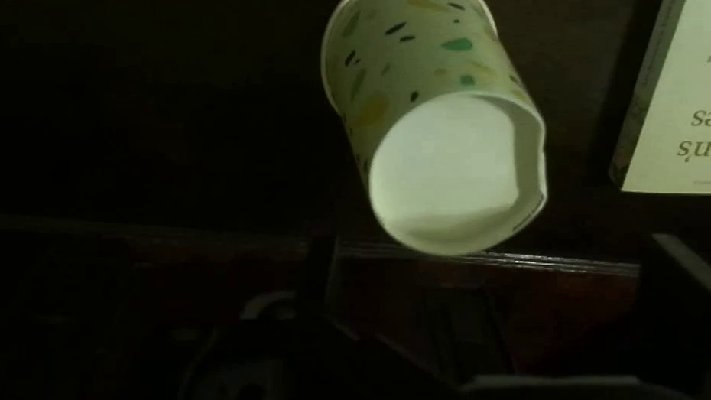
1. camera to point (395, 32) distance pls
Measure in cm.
20.7 cm
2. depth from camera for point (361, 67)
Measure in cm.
20.7 cm
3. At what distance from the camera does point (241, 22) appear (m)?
0.253 m
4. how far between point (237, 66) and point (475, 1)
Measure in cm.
11.3 cm
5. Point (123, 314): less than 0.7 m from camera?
yep
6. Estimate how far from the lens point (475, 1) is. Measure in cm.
24.7 cm
